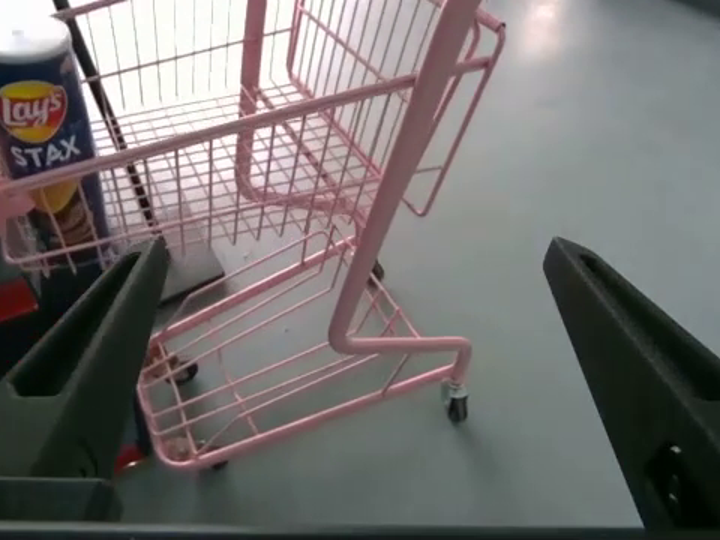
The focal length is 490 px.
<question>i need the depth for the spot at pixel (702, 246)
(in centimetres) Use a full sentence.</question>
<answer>The camera sees the spot at pixel (702, 246) at a depth of 144.1 centimetres.</answer>
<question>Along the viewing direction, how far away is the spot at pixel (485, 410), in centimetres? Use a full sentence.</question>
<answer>Seen from the camera, the spot at pixel (485, 410) lies at a depth of 106.5 centimetres.</answer>
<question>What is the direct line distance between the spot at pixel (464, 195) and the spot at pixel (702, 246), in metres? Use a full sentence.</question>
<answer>As the crow flies, the spot at pixel (464, 195) to the spot at pixel (702, 246) is 0.659 metres.</answer>
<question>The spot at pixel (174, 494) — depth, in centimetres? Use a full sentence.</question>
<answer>Relative to the camera, the spot at pixel (174, 494) sits at a depth of 89.0 centimetres.</answer>
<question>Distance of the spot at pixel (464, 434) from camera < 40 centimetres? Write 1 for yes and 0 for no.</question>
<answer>0</answer>
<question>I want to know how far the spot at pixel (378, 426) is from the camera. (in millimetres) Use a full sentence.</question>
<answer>From the viewpoint of this photo, the spot at pixel (378, 426) is 1019 millimetres away.</answer>
